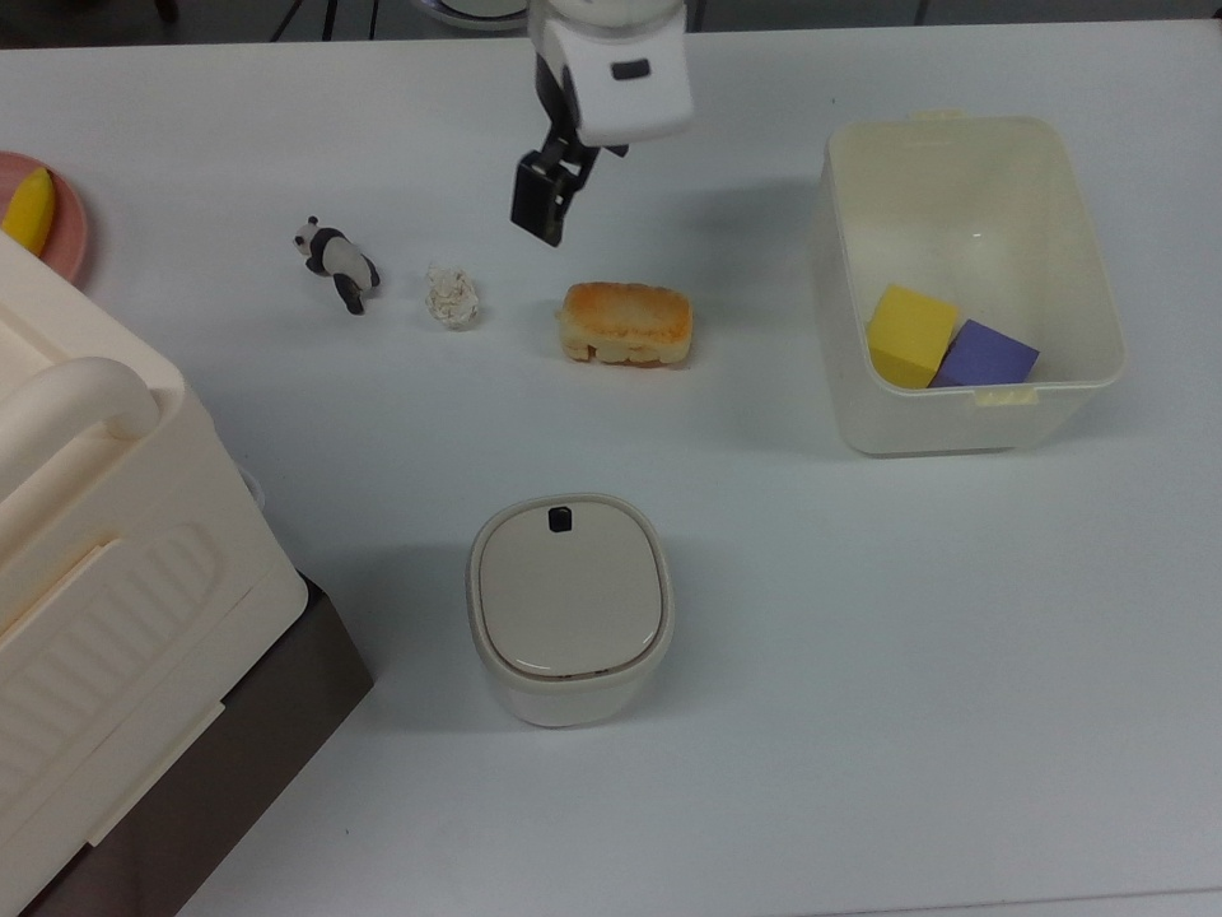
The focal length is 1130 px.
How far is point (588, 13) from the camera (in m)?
0.606
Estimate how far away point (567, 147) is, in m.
0.716
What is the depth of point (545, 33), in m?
0.637
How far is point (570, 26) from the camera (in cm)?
61.3
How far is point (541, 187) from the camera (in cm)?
71.4
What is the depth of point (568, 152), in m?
0.718
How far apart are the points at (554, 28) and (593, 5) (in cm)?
3.0
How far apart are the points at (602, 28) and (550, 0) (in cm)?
3.2
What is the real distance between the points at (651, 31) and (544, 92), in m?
0.098
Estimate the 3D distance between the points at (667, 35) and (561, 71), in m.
0.062
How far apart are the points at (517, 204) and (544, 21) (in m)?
0.136
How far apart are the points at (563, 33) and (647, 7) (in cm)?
4.7
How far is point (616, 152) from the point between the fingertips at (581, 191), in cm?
4.3
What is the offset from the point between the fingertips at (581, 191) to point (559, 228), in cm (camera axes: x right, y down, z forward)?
-1.5, 3.5, -3.9
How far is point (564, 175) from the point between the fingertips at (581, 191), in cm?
7.2
